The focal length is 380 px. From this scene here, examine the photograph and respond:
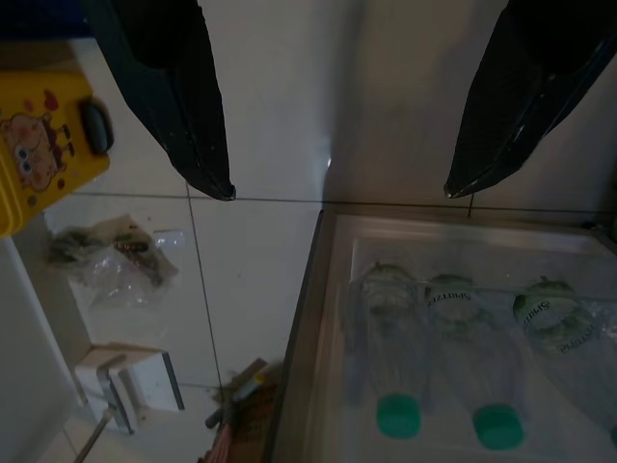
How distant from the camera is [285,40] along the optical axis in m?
0.602

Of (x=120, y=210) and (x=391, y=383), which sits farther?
(x=120, y=210)

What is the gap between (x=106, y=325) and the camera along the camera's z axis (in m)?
0.924

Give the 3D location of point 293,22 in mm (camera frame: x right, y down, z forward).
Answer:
(-24, -335, 590)

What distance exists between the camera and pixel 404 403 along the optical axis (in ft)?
0.977

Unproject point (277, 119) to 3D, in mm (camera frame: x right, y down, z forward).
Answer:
(-54, -206, 660)

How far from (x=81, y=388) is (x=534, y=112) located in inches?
43.41

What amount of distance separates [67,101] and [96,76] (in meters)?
0.080

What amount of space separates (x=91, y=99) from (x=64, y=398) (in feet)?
2.268

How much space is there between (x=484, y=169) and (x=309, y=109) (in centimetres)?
59.0

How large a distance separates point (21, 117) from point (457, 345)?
24.49 inches

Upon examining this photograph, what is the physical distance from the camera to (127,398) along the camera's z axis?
3.078ft

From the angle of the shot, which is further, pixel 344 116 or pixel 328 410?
pixel 344 116

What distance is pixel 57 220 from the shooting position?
0.810m

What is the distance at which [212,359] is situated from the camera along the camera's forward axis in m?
0.941

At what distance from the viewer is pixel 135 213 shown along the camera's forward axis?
0.790 m

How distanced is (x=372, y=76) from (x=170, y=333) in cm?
72.3

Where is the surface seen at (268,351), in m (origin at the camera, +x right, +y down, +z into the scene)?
(-0.096, 0.271, 0.915)

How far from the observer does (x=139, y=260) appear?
80.4 cm

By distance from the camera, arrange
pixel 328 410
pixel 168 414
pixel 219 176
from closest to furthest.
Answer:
pixel 219 176
pixel 328 410
pixel 168 414

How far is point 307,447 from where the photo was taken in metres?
0.285

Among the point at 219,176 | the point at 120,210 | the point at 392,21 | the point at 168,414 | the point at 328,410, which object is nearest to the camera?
the point at 219,176

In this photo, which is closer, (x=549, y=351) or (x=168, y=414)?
(x=549, y=351)
